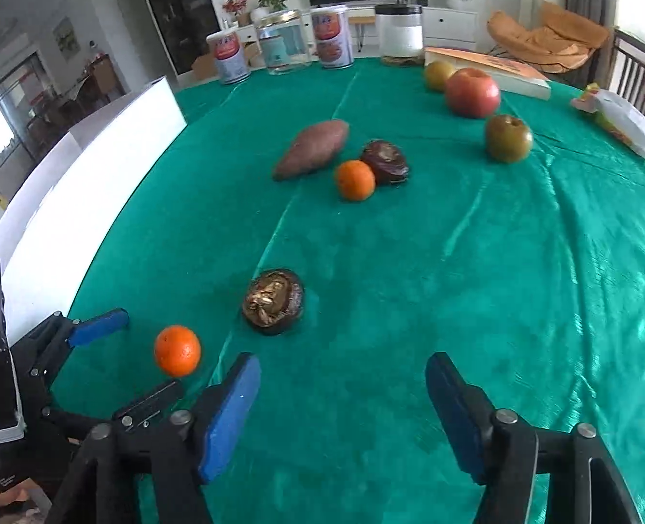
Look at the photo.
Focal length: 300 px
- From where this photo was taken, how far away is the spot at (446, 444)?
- 4.9 in.
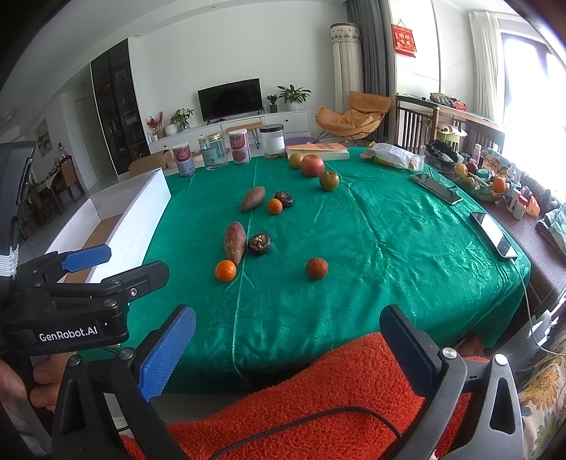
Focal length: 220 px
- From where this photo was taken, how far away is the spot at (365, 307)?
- 10.5 in.
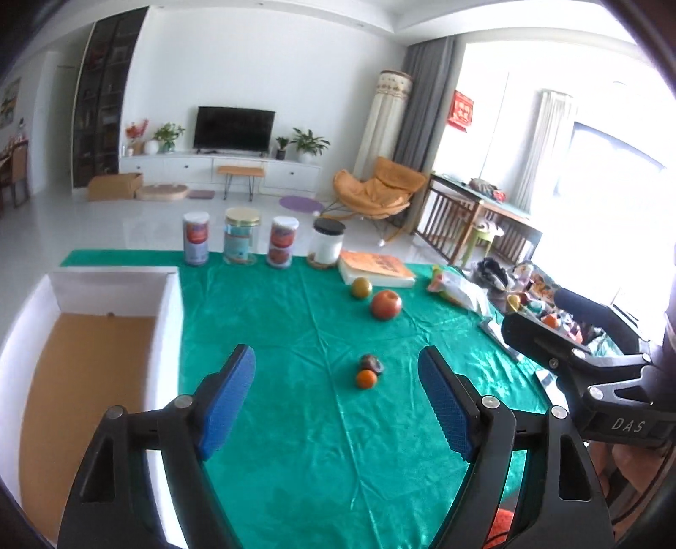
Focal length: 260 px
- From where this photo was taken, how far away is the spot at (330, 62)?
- 84.4 in.
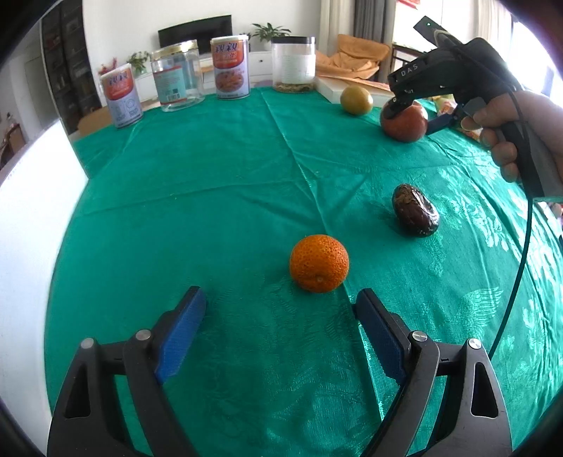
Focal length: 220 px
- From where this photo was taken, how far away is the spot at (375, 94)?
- 11.8 in.
